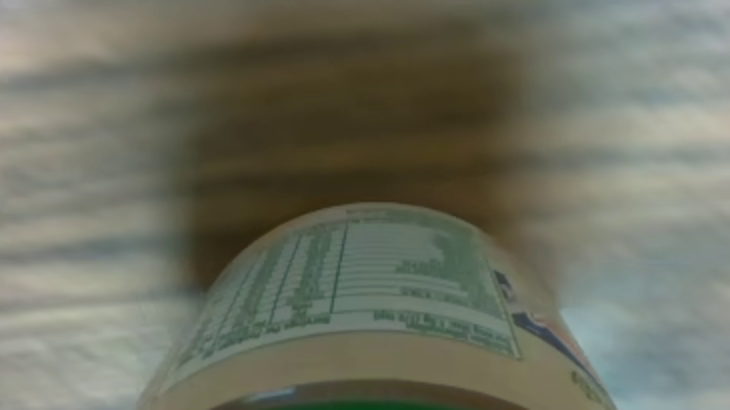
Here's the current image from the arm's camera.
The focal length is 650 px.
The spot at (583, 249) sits 11.3cm from the camera.
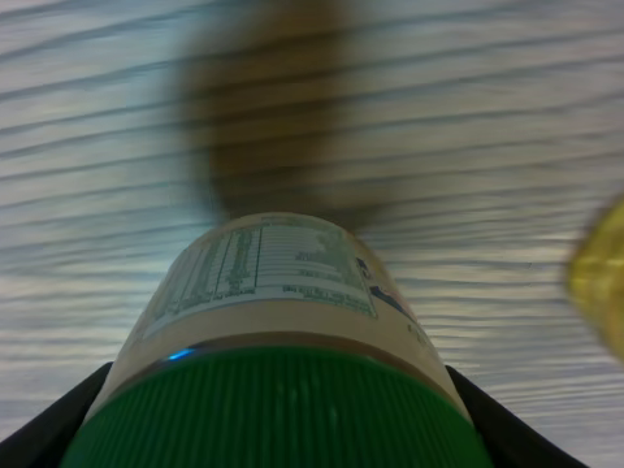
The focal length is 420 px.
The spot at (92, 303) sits 15.7cm from the camera.
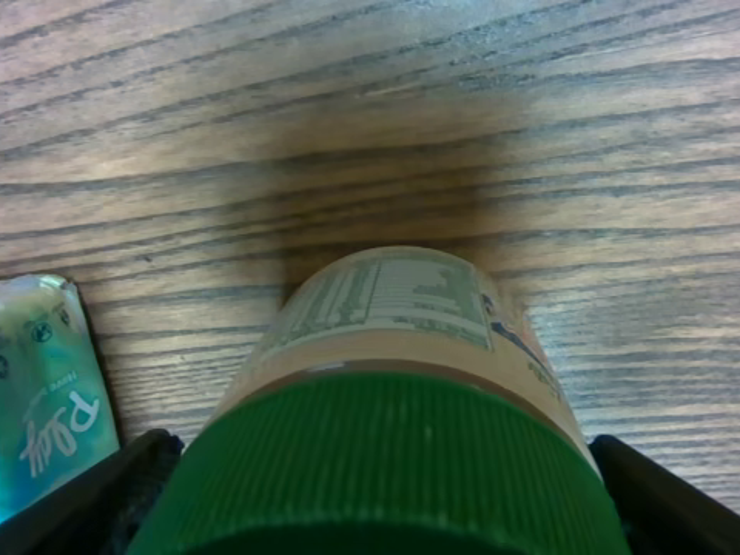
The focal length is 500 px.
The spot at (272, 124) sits 11.5cm from the camera.
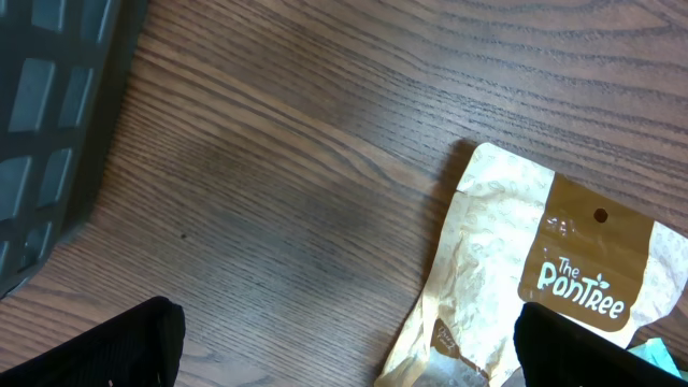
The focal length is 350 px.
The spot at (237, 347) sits 22.7cm from the camera.
